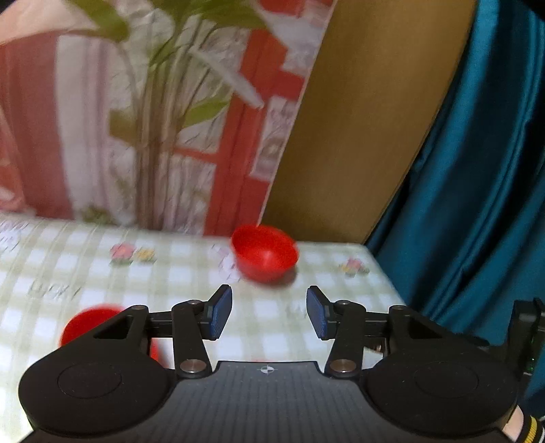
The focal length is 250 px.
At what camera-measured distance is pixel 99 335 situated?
0.07 m

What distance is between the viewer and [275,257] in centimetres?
44.4

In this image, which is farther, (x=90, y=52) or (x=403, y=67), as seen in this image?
(x=403, y=67)

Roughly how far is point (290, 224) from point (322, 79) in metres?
0.28

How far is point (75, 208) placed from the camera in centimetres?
38.5

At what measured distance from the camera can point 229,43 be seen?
0.916ft

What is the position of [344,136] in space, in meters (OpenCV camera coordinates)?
(0.131, -0.161, 0.416)

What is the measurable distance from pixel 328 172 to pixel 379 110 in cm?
15.1

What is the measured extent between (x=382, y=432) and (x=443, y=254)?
0.55m

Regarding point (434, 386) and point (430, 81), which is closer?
point (434, 386)

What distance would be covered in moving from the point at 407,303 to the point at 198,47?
2.122 ft

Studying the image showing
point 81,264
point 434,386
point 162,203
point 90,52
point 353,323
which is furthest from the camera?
point 162,203

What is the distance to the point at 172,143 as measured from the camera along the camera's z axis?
1.177 ft

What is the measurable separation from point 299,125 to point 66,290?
429 mm

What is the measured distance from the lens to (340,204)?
51.1cm

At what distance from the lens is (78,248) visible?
329mm

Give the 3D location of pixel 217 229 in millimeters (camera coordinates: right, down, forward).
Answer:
(-96, 2, 482)

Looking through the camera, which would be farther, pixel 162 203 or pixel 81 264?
pixel 162 203

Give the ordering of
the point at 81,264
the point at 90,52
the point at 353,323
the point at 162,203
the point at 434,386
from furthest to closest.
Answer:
the point at 162,203
the point at 81,264
the point at 90,52
the point at 353,323
the point at 434,386

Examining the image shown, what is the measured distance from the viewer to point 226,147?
383 mm

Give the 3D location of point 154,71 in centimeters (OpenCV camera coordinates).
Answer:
(-15.5, -21.4, 27.8)

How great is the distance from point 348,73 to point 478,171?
32.8cm

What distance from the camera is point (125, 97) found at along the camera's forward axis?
0.29 m
